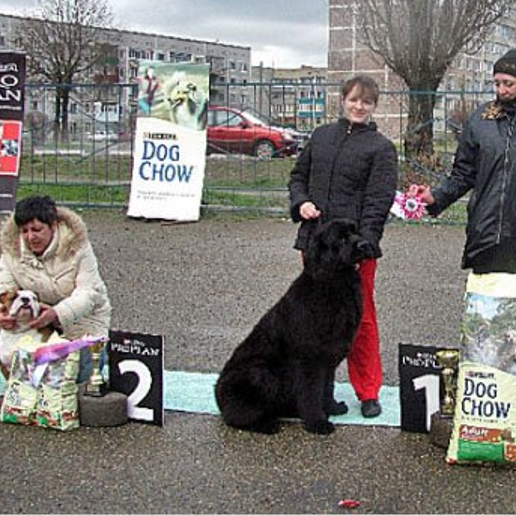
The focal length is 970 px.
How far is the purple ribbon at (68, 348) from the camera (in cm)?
518.8
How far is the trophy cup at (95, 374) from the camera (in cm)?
527.7
